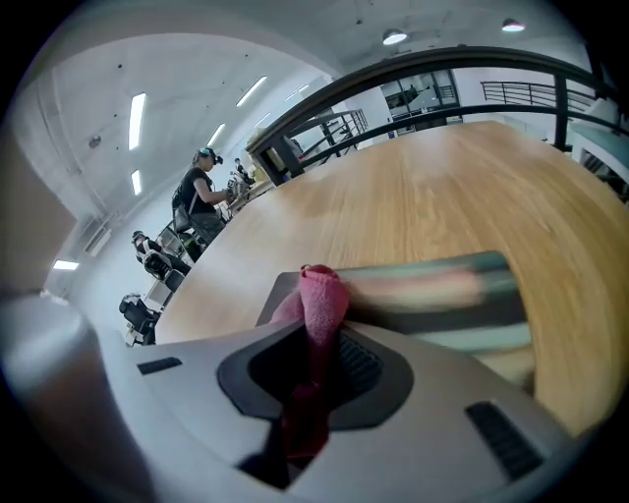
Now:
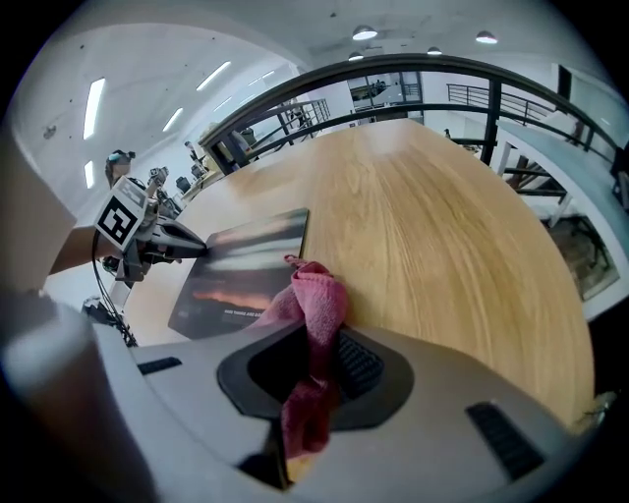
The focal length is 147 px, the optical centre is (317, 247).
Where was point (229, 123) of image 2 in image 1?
[281, 125]
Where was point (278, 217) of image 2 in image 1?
[443, 264]
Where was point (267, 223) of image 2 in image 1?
[422, 275]
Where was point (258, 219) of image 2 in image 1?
[389, 261]
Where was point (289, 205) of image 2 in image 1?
[450, 239]
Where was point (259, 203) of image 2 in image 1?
[369, 226]
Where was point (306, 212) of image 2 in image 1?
[499, 261]
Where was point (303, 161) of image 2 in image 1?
[404, 165]
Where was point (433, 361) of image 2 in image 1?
on the gripper
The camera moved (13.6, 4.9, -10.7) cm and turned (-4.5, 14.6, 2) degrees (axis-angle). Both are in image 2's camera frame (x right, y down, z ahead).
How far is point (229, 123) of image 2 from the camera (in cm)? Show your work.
In image 1: (281, 125)
Lens distortion: too large to triangulate
Depth by eye ≈ 54.6 cm
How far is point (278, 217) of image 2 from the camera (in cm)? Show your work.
In image 1: (443, 264)
Lens distortion: too large to triangulate
Depth by eye ≈ 22.8 cm
